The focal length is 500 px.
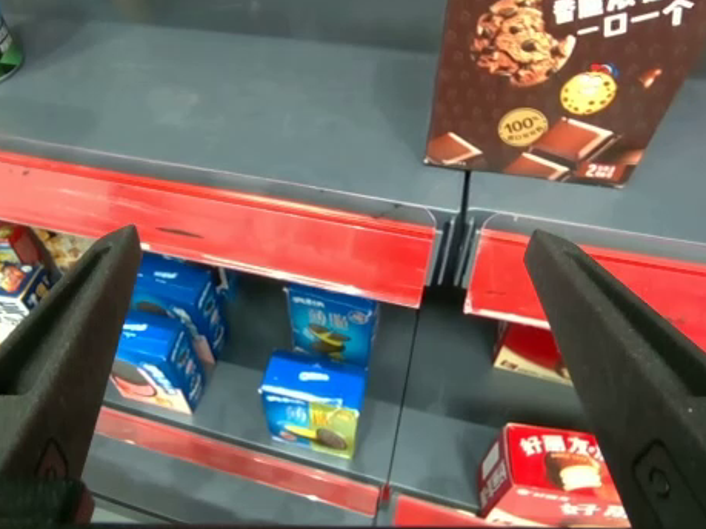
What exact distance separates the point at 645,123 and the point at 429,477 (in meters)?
0.443

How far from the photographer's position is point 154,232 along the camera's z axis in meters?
0.263

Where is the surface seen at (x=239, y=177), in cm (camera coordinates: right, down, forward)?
(-5.7, -4.4, 24.7)

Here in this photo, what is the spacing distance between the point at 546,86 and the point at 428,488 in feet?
1.495

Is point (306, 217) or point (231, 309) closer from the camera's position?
point (306, 217)

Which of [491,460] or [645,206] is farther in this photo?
[491,460]

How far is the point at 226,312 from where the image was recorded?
64.1cm

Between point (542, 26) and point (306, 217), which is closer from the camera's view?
point (542, 26)

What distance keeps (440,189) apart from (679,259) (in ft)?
0.337

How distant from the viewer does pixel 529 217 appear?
0.759 ft

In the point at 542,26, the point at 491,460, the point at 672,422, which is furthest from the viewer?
the point at 491,460

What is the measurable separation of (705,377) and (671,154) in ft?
0.694

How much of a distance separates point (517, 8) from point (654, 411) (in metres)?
0.157

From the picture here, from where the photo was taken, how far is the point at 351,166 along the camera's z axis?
25.2 centimetres

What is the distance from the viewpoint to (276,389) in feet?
1.545

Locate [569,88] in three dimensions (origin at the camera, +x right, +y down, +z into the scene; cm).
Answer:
(8.6, -7.1, 21.0)

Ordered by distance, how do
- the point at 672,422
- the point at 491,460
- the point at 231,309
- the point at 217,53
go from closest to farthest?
the point at 672,422, the point at 217,53, the point at 491,460, the point at 231,309

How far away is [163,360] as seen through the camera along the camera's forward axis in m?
0.478

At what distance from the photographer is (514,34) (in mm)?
196

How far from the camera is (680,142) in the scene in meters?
0.265

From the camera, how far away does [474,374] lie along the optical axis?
627 millimetres

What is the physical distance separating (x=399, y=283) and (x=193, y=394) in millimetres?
386

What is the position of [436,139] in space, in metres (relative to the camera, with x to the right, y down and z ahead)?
(0.038, -0.058, 0.238)
